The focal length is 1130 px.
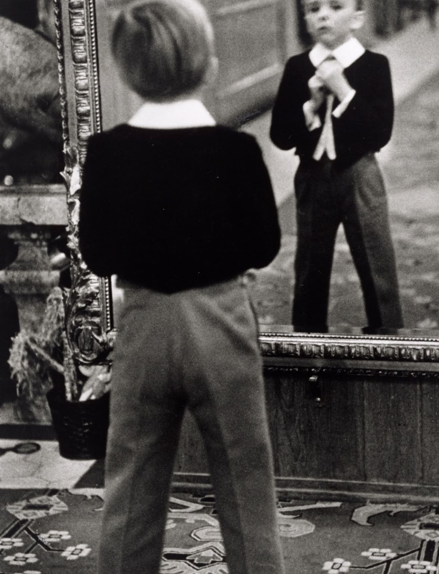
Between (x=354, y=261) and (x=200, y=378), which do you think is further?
(x=354, y=261)

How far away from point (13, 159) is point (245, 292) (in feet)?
5.67

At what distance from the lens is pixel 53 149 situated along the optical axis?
13.3ft

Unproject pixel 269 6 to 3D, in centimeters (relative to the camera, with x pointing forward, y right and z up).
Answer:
(340, 15, 84)

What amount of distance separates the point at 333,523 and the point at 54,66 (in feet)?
6.02

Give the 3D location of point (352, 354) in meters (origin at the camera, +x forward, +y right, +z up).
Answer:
(3.67, 0.44, -0.22)

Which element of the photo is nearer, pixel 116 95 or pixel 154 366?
pixel 154 366

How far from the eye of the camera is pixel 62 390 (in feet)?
13.9

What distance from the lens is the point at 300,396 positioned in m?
3.80

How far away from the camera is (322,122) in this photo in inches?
137

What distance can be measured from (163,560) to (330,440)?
0.75m

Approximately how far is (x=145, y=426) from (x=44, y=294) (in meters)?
1.68

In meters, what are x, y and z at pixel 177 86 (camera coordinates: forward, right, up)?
(2.53, -0.10, 0.45)

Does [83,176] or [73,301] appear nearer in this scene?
[83,176]

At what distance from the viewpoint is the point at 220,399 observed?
259 centimetres

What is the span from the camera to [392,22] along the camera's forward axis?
3364 millimetres

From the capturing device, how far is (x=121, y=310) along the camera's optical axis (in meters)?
2.67

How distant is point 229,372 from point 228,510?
0.34 m

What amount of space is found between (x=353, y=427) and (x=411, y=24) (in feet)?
4.38

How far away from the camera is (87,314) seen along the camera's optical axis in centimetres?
391

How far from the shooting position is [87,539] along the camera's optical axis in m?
3.56
